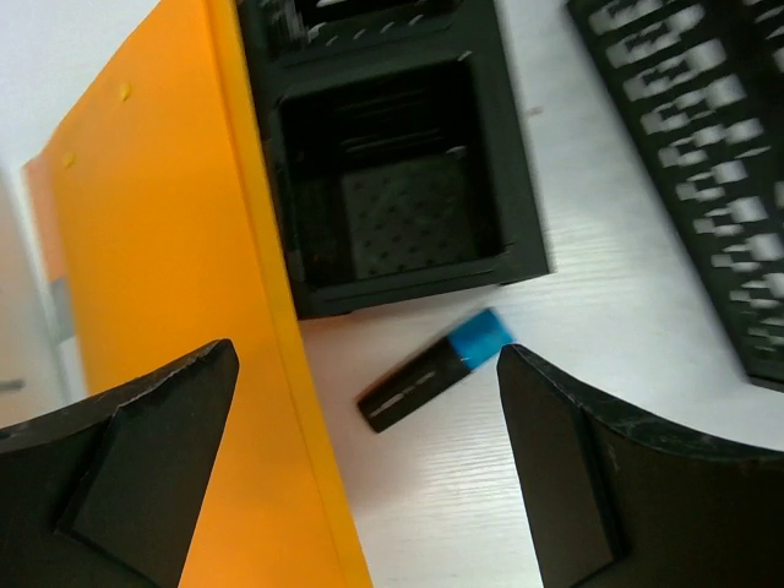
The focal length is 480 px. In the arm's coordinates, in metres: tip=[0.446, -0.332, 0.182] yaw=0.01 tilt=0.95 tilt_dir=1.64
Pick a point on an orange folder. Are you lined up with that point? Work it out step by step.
Orange folder: at (158, 281)
Where the gripper would land if it went straight down: (398, 341)
Offset right in the picture ≈ -0.109 m
Offset up in the picture ≈ 0.030 m
Picture right, in the arm's axes = (cos(yaw), sin(yaw)) = (cos(0.01), sin(0.01)) = (1.000, 0.010)
Picture up, in the arm's axes = (-sin(yaw), cos(yaw)) = (-0.010, 1.000)
Move = offset right * picture right + offset up * picture up = -0.109 * (1.000, 0.010) + 0.030 * (-0.010, 1.000) = (-0.109, 0.029) m
Target = tip + move = (0.446, -0.332) + (-0.109, 0.029) = (0.337, -0.303) m
Distance to move = sqrt((-0.109)^2 + 0.029^2) = 0.113 m
Lined up (within 0.02 m)? 0.113 >= 0.02, so no
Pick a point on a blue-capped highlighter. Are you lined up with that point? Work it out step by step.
Blue-capped highlighter: at (434, 386)
Where the gripper would land if it went straight down: (398, 341)
Offset right in the picture ≈ 0.023 m
Offset up in the picture ≈ -0.027 m
Picture right, in the arm's axes = (cos(yaw), sin(yaw)) = (cos(0.01), sin(0.01)) = (1.000, 0.010)
Picture up, in the arm's axes = (-sin(yaw), cos(yaw)) = (-0.010, 1.000)
Move = offset right * picture right + offset up * picture up = 0.023 * (1.000, 0.010) + (-0.027) * (-0.010, 1.000) = (0.023, -0.027) m
Target = tip + move = (0.446, -0.332) + (0.023, -0.027) = (0.469, -0.359) m
Distance to move = sqrt(0.023^2 + (-0.027)^2) = 0.035 m
Lined up (within 0.02 m)? 0.035 >= 0.02, so no
